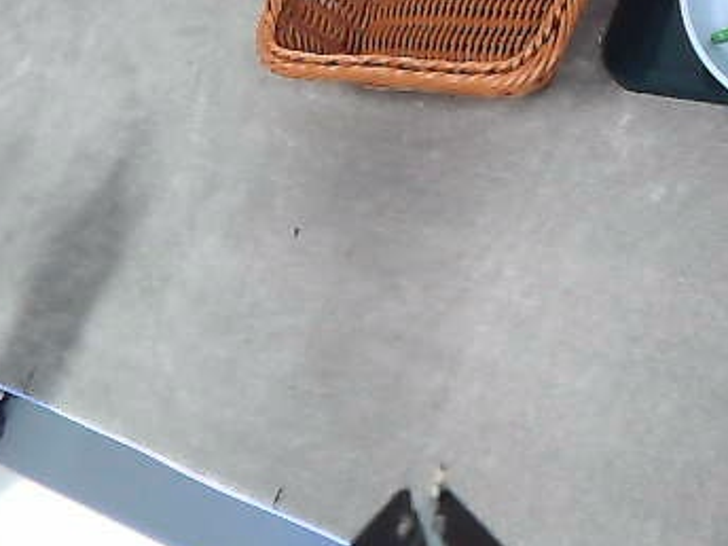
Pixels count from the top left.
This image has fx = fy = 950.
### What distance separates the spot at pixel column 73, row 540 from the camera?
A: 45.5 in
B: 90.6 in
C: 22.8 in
C

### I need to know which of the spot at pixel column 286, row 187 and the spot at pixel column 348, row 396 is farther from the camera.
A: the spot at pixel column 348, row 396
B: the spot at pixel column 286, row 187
B

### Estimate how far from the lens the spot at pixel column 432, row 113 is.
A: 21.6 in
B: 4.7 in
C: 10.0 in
A

